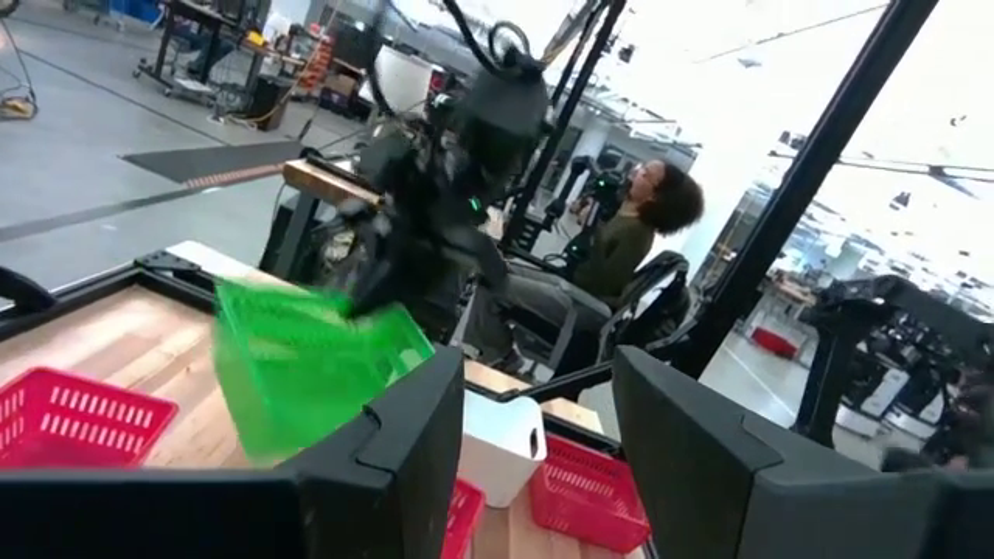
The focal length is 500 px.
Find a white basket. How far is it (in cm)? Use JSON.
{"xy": [502, 457], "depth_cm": 53.9}
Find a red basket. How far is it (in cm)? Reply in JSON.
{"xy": [78, 424], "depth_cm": 40.9}
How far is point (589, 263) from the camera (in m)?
1.943
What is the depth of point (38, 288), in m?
0.507
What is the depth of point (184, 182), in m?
3.215
